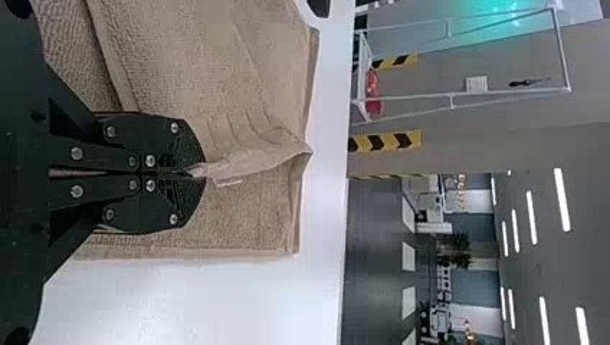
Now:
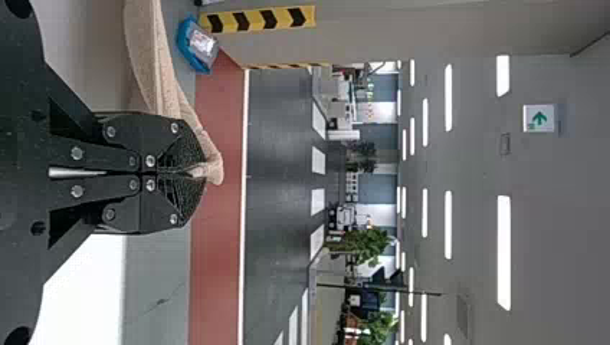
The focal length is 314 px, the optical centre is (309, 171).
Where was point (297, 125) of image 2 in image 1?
[386, 220]
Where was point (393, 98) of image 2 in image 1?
[486, 186]
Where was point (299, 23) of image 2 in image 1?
[406, 145]
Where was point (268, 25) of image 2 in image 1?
[375, 147]
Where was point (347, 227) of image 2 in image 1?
[442, 335]
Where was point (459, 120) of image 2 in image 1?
[578, 221]
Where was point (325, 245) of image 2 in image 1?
out of view
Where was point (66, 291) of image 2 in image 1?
out of view
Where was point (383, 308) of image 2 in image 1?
out of view
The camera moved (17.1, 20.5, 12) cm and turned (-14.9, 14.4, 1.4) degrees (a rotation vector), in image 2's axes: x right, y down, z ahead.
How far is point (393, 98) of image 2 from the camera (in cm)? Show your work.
Same point in image 1: (486, 186)
Lens distortion: small
Without the rotation = (486, 186) rotated by (14.9, -14.4, -1.4) degrees = (395, 102)
Shift in y = 102 - 98 = 4 px, too small to triangulate
Depth by eye ≈ 1255.5 cm
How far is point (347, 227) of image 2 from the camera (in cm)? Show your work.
Same point in image 1: (442, 335)
Lens distortion: small
Without the rotation = (442, 335) rotated by (14.9, -14.4, -1.4) degrees = (351, 232)
Shift in y = 232 - 227 = 5 px, too small to triangulate
Depth by eye ≈ 947.2 cm
